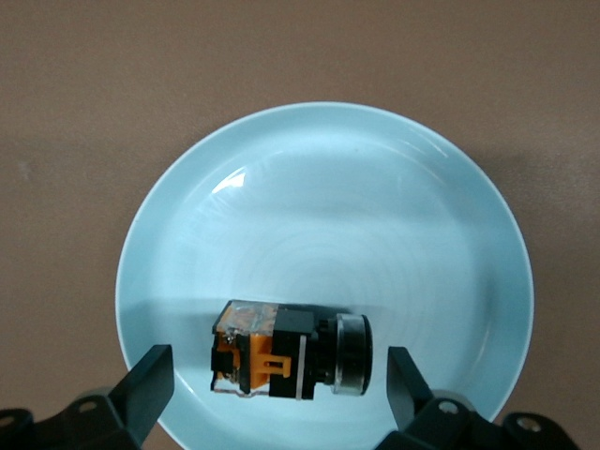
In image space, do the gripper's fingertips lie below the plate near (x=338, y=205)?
yes

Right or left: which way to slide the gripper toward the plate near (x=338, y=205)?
right

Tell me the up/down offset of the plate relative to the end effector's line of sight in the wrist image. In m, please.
up by 0.072 metres

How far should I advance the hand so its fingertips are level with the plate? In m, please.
around 0.010 metres

